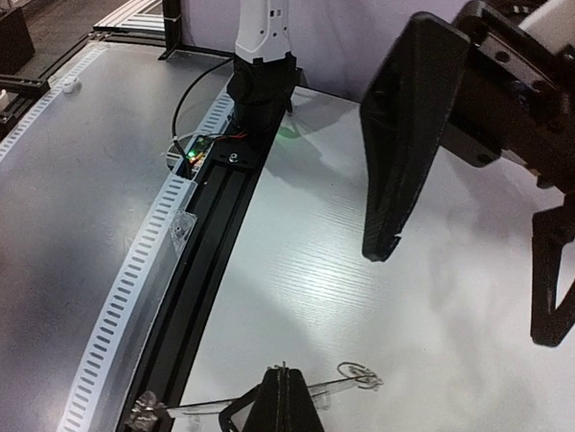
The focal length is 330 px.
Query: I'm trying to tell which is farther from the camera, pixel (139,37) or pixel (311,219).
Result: pixel (139,37)
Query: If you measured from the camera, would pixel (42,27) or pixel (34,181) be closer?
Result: pixel (34,181)
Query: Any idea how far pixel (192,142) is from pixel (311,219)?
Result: ~22.6 cm
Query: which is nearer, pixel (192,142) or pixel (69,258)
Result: pixel (69,258)
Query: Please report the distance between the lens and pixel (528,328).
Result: ~40.5 cm
